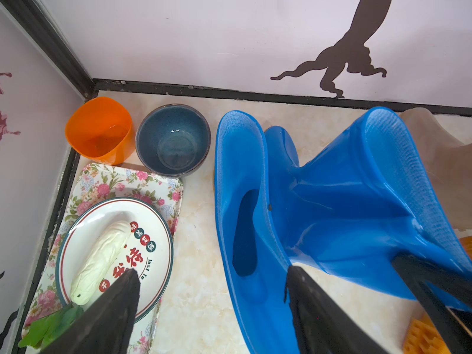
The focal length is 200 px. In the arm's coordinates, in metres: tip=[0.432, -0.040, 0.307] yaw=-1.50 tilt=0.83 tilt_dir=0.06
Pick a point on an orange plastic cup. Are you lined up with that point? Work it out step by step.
Orange plastic cup: at (99, 132)
Where the gripper would land if lowered vertically: (209, 258)
Offset right in the image ≈ -0.226 m
Offset up in the image ≈ 0.230 m
Image right, in the arm's axes = (cos(yaw), sin(yaw)) = (cos(-1.50), sin(-1.50)) = (0.071, -0.997)
Image up, in the arm's axes = (-sin(yaw), cos(yaw)) = (0.997, 0.071)
Move = offset right · image right + offset up · image up = -0.226 · (0.071, -0.997) + 0.230 · (0.997, 0.071) = (0.213, 0.242) m
Goal = tip + move = (0.432, -0.040) + (0.213, 0.242) = (0.645, 0.202) m
Length of the move = √(0.213² + 0.242²) = 0.322 m
Lined up (within 0.02 m)? 0.322 ≥ 0.02, so no
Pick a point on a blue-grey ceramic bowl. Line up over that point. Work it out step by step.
Blue-grey ceramic bowl: at (173, 141)
Where the gripper would land if lowered vertically: (209, 258)
Offset right in the image ≈ -0.074 m
Offset up in the image ≈ 0.214 m
Image right, in the arm's axes = (cos(yaw), sin(yaw)) = (cos(-1.50), sin(-1.50)) = (0.071, -0.997)
Image up, in the arm's axes = (-sin(yaw), cos(yaw)) = (0.997, 0.071)
Move = offset right · image right + offset up · image up = -0.074 · (0.071, -0.997) + 0.214 · (0.997, 0.071) = (0.208, 0.089) m
Goal = tip + move = (0.432, -0.040) + (0.208, 0.089) = (0.640, 0.049) m
Length of the move = √(0.208² + 0.089²) = 0.226 m
Lined up before the move (within 0.02 m)? 0.226 ≥ 0.02, so no
